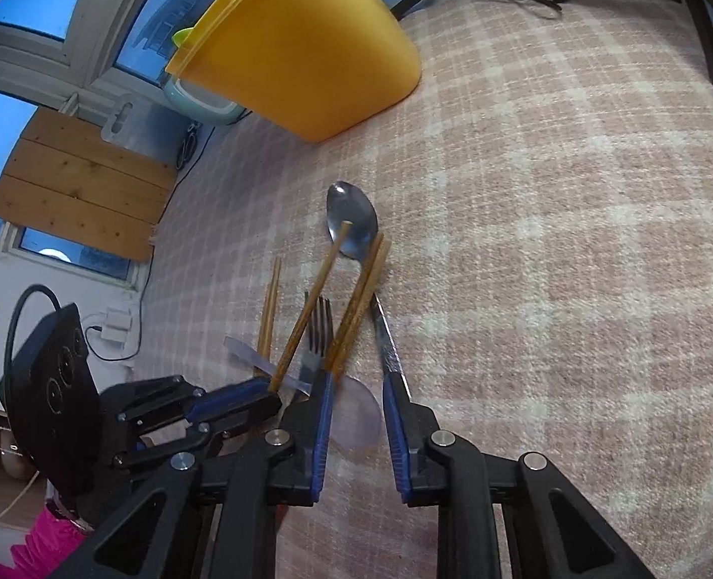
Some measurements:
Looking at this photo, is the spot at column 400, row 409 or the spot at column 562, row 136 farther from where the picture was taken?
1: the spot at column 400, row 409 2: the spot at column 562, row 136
2

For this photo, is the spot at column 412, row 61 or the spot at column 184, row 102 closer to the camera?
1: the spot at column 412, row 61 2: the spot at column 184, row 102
1

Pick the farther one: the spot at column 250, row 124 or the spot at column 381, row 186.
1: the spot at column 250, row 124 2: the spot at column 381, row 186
1

